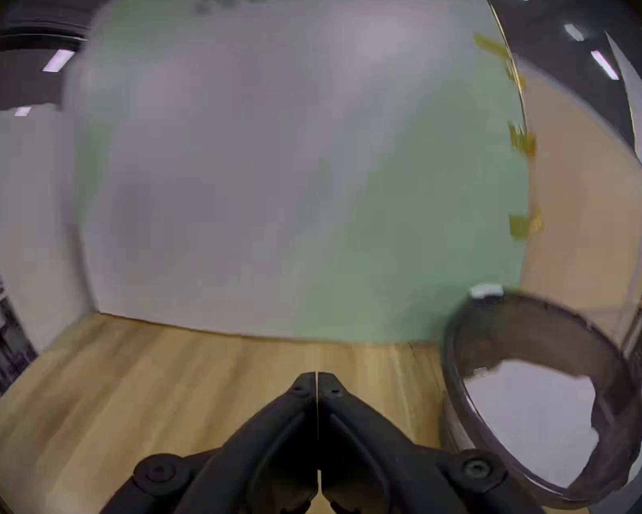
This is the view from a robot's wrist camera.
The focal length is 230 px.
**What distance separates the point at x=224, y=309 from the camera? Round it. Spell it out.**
Forty-five centimetres.

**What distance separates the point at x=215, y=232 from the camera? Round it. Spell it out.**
Forty-one centimetres.

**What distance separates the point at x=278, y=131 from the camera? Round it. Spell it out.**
Thirty-five centimetres.

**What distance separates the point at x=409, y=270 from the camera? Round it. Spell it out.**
Forty centimetres.

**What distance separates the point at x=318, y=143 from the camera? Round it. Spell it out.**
Thirty-six centimetres.

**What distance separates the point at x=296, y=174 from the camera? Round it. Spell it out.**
Thirty-seven centimetres.

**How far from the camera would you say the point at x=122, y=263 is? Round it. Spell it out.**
Forty-four centimetres.

